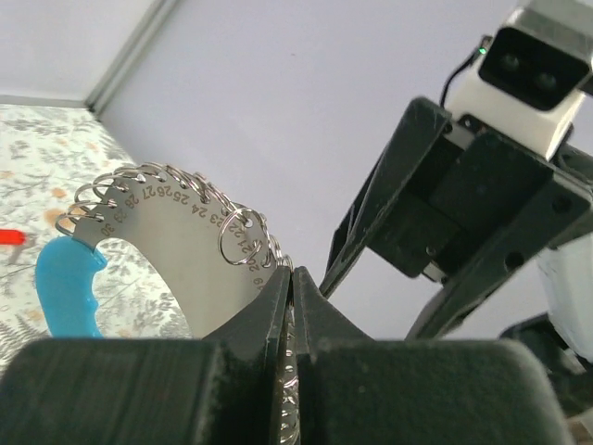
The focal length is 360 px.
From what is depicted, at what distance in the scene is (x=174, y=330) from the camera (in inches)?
21.61

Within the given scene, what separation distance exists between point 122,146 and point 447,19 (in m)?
0.717

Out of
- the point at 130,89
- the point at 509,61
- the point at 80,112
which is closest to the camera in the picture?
the point at 509,61

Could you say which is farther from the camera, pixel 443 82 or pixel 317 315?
pixel 443 82

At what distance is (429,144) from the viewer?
0.185m

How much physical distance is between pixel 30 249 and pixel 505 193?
532 mm

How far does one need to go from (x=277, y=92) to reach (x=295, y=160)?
13.9 cm

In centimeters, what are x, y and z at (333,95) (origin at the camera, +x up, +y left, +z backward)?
(25.3, -6.6, -69.3)

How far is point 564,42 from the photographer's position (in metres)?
0.146

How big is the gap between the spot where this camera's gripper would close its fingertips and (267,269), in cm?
1.3

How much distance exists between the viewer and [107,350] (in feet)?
0.111

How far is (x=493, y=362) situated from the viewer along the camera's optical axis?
0.109ft

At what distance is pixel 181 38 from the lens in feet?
2.409

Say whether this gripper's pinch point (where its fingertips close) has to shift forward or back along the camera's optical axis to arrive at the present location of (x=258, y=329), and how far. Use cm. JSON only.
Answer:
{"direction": "back", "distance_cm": 6.6}

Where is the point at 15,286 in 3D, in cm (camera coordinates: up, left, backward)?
(-6.9, 33.3, -41.8)

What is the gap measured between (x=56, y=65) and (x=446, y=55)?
705 mm

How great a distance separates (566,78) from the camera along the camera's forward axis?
15.6cm

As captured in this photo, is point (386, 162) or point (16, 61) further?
point (16, 61)

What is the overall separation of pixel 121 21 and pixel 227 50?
206 mm

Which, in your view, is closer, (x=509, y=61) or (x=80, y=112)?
(x=509, y=61)

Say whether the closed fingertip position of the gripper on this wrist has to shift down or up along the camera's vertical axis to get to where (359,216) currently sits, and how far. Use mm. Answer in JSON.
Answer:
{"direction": "up", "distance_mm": 24}

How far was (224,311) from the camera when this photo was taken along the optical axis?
0.528 feet

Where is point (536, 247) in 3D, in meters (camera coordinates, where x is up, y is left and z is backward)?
(-0.010, -0.115, -0.172)

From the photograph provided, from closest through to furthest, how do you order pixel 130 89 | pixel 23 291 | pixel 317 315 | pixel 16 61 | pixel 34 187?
pixel 317 315, pixel 23 291, pixel 34 187, pixel 16 61, pixel 130 89

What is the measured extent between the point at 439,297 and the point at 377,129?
55.4 centimetres

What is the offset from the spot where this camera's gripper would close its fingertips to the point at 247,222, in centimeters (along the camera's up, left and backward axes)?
(2.1, 1.8, -0.7)

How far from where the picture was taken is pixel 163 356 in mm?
33
